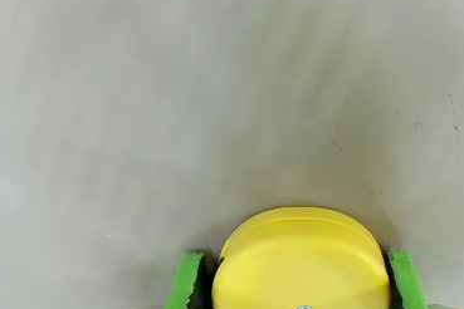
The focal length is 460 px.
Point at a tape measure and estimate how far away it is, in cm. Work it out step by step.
Location: (302, 288)
Edges: (213, 288), (387, 280)
Size in pixels = sqrt((387 - 213)**2 + (288 - 280)**2) = 174 px
Actual size ~ 4.9 cm
Depth = focal length * actual size / size in pixels = 460 * 4.9 / 174 = 13.0 cm
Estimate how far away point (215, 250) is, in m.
0.15
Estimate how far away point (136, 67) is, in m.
0.13
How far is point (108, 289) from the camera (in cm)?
16.1
